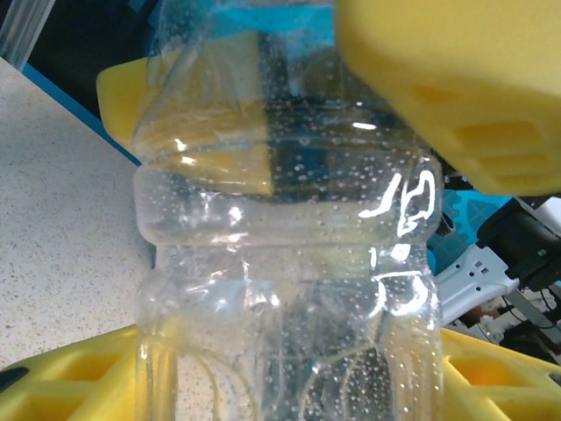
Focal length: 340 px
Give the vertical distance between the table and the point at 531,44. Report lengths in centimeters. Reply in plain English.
The point at 531,44 is 36.6cm above the table.

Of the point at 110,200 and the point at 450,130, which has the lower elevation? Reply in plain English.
Of the point at 110,200 and the point at 450,130, the point at 110,200 is lower.

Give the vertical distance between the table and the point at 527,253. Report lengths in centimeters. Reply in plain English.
Relative to the table, the height of the point at 527,253 is 36.4cm.

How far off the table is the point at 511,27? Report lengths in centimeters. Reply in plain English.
The point at 511,27 is 36.5cm above the table.

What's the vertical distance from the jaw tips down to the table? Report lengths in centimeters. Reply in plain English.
The fingertips are 29.4cm off the table.

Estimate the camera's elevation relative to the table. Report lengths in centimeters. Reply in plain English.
The camera is 34.9cm above the table.

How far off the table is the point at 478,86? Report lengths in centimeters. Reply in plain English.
The point at 478,86 is 35.9cm above the table.

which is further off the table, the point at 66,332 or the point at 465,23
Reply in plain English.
Of the point at 66,332 and the point at 465,23, the point at 465,23 is higher.

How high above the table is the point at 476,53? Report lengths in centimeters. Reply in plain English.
Relative to the table, the height of the point at 476,53 is 36.1cm.

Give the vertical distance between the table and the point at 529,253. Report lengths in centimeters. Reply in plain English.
Measured up from the table, the point at 529,253 is at 36.5cm.

